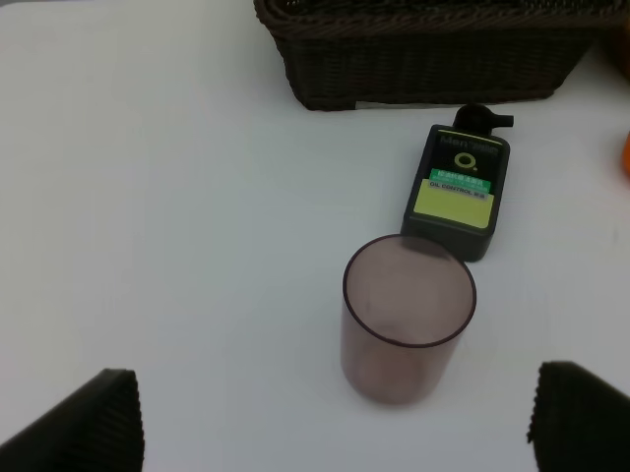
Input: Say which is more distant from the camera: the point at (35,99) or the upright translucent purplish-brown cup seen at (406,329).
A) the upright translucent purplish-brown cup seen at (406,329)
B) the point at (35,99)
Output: B) the point at (35,99)
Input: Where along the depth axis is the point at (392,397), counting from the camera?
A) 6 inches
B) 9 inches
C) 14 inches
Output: C) 14 inches
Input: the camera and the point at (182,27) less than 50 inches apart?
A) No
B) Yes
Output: B) Yes
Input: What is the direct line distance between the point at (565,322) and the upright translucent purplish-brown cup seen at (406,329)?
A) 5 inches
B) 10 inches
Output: A) 5 inches
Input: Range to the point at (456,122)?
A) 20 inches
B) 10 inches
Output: A) 20 inches
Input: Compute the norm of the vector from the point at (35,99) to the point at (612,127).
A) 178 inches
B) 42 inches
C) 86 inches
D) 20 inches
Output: D) 20 inches
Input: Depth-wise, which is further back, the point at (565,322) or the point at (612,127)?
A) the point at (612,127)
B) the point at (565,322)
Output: A) the point at (612,127)
